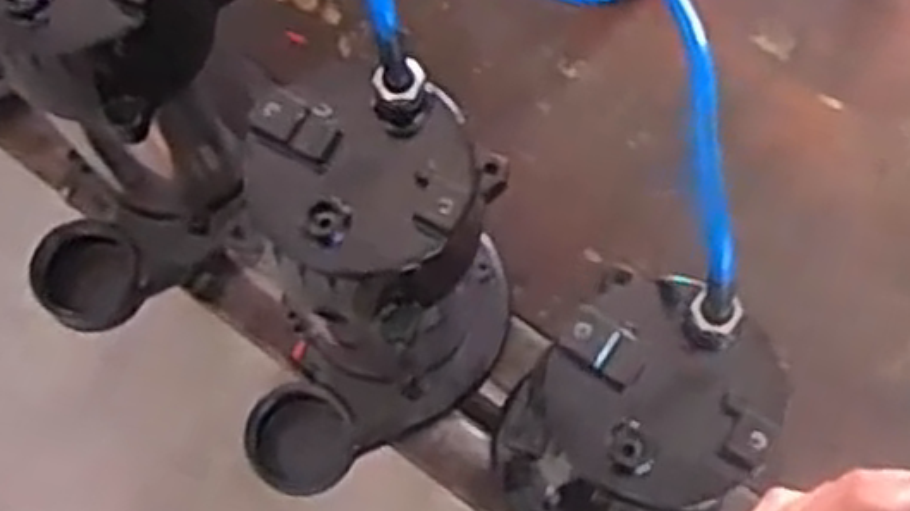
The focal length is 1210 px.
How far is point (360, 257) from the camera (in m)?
0.494
